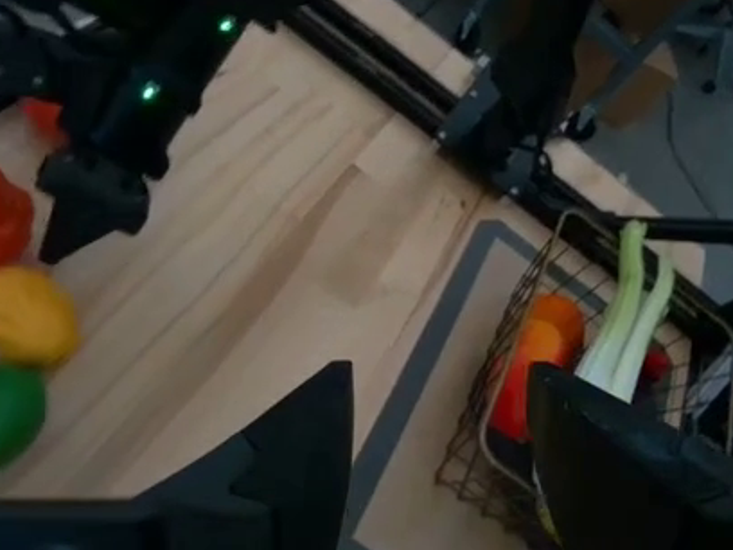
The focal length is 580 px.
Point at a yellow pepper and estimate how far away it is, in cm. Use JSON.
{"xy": [24, 311], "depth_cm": 37.3}
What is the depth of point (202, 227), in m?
0.515
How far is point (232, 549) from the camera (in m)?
0.048
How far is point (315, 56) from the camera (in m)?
0.683
